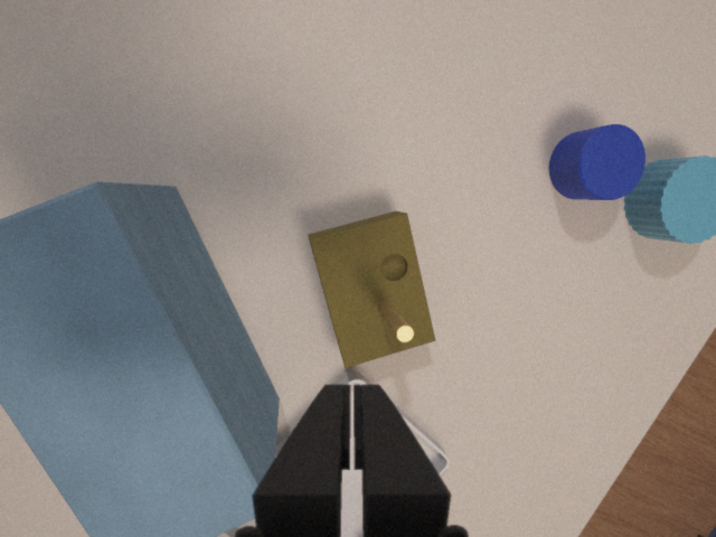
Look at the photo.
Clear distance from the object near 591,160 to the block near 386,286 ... 94mm
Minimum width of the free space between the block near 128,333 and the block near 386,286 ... 43mm
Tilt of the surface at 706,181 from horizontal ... 0 deg
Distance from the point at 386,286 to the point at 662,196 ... 162mm
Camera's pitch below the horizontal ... 77 deg
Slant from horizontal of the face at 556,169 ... 90 deg
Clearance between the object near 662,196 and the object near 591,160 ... 16mm
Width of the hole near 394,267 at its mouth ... 14mm
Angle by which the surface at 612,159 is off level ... 0 deg
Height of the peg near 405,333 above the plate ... 41mm
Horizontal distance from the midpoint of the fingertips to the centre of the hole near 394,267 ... 41mm
